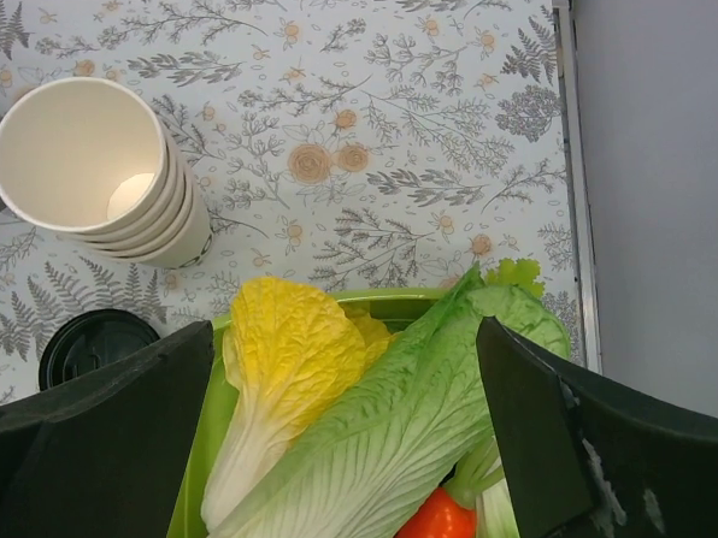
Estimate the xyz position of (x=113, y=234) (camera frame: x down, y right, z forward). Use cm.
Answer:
(-1.9, -13.3, 25.2)

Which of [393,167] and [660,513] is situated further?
[393,167]

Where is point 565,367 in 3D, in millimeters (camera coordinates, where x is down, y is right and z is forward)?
(22, 45, 104)

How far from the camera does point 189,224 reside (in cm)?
31.4

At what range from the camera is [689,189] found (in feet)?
1.172

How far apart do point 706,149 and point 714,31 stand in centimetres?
8.2

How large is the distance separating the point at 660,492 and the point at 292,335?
0.786 feet

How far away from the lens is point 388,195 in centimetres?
43.9

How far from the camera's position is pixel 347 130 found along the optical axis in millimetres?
447

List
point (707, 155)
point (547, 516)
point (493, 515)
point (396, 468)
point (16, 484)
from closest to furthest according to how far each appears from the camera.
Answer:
1. point (16, 484)
2. point (547, 516)
3. point (396, 468)
4. point (493, 515)
5. point (707, 155)

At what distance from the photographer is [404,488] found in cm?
25.1

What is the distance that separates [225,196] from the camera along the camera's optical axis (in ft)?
1.407

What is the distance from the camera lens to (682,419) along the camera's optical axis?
7.5cm

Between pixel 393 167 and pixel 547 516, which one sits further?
pixel 393 167

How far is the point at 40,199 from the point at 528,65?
438 mm

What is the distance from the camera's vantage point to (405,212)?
0.437 m

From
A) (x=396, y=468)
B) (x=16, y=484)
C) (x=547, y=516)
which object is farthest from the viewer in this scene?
(x=396, y=468)

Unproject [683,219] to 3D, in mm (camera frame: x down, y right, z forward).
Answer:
(-38, 248, 362)

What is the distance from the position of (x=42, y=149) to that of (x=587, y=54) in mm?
493

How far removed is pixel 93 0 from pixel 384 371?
0.458 metres

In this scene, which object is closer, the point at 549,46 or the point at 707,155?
the point at 707,155

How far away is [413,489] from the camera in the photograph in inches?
9.94

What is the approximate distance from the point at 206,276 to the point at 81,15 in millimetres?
289
